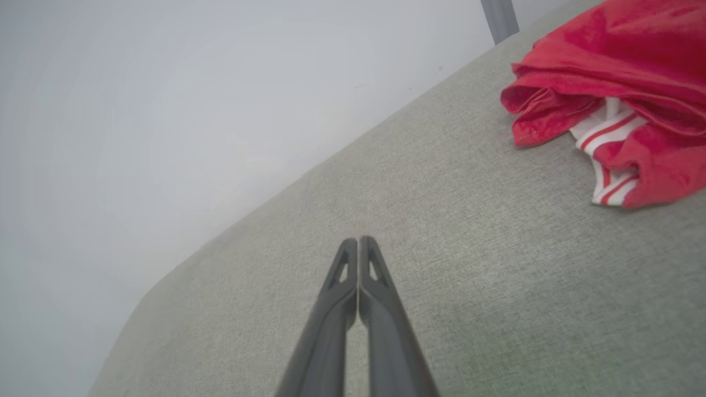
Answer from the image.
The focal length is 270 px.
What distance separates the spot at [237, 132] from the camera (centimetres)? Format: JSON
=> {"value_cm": 56.4}
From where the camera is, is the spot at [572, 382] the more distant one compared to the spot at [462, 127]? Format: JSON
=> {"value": false}
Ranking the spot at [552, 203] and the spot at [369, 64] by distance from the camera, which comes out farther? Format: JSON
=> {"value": "spot at [369, 64]"}
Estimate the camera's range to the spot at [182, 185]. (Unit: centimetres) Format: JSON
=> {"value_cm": 59.6}
